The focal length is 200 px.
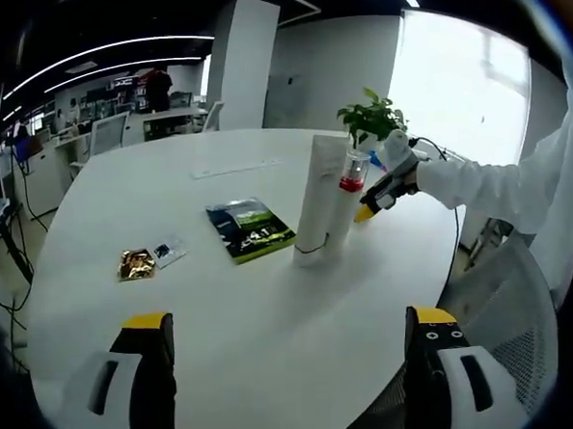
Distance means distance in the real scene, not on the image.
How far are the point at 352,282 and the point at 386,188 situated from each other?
199mm

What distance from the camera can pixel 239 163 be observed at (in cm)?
62.7

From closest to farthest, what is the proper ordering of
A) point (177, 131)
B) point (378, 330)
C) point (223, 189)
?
point (378, 330) < point (223, 189) < point (177, 131)

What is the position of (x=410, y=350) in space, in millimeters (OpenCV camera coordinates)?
(57, 63, 66)

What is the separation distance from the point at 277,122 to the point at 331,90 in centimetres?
132.8

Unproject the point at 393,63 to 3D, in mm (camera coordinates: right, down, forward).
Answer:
(1333, -1922, 1785)

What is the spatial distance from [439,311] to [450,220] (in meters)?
0.637

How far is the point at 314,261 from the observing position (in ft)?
1.015

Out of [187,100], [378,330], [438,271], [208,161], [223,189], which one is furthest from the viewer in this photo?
[187,100]

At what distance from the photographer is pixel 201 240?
31.7 cm

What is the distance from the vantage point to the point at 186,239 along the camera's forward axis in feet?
1.023

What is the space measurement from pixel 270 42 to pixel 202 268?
340.4 centimetres

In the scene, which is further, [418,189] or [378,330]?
[418,189]

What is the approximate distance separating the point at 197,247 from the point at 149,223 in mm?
129

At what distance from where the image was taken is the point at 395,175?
34.7 cm

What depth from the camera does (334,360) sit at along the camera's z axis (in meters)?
0.180

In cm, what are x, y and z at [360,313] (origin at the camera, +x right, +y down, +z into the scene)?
(9.8, 13.1, 23.6)

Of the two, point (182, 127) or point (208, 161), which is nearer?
point (208, 161)

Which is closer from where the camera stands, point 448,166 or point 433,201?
point 448,166

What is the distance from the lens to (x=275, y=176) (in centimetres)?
56.5

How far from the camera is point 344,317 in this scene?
230 mm

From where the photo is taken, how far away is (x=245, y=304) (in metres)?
0.233

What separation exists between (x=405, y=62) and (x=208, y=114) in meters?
2.403
